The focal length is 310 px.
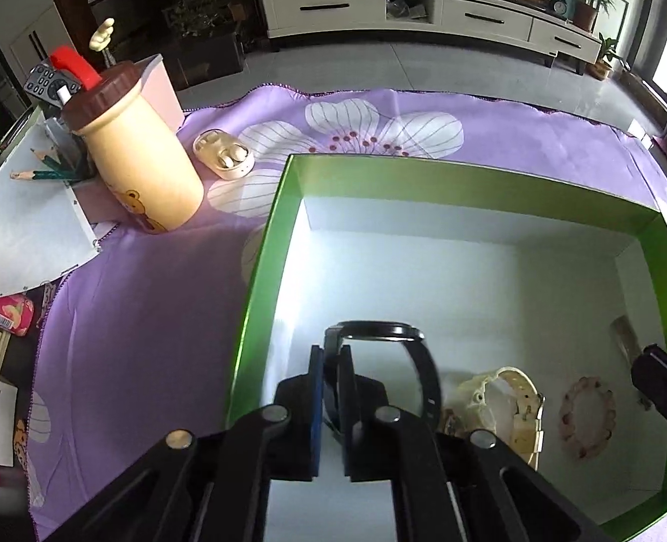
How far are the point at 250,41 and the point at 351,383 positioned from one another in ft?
5.917

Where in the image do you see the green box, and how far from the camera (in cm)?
(258, 278), 12.7 cm

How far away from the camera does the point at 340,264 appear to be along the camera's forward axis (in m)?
0.207

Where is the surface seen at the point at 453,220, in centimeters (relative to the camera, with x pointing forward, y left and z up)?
(19.0, -7.9, 3.3)

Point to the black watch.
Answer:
(408,358)

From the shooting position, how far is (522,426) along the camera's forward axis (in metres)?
0.136

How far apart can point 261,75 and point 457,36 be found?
3.538ft

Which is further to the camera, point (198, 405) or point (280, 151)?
point (280, 151)

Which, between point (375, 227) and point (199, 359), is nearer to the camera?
point (199, 359)

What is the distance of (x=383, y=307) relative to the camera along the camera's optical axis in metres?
0.191

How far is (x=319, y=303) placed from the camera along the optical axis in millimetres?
195

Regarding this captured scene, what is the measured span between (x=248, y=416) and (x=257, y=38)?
1810mm

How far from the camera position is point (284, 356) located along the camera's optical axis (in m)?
0.172

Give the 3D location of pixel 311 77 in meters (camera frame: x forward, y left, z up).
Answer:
(1.161, 0.093, 0.853)

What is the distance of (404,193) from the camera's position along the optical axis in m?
0.175

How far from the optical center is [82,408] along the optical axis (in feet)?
0.541

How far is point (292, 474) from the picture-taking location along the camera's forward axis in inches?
2.65

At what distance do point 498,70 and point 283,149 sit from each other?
1.580 meters
